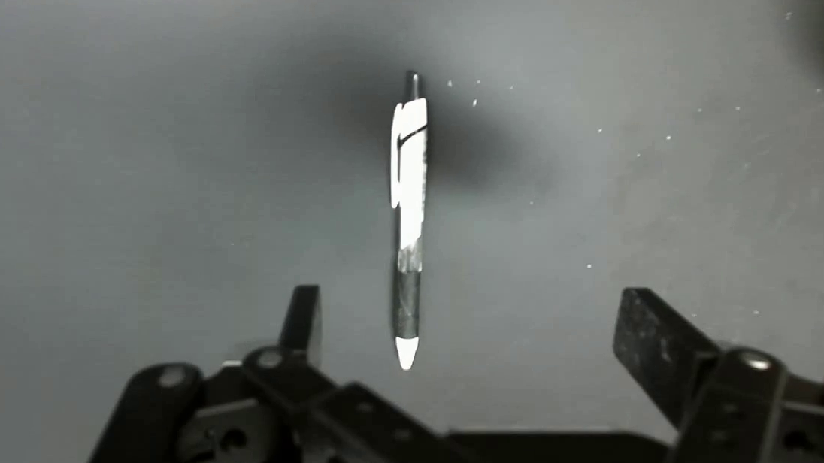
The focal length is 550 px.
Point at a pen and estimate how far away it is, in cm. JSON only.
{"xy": [407, 138], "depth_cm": 22.9}
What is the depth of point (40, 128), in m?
0.23
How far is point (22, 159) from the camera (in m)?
0.24
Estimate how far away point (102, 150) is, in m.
0.24
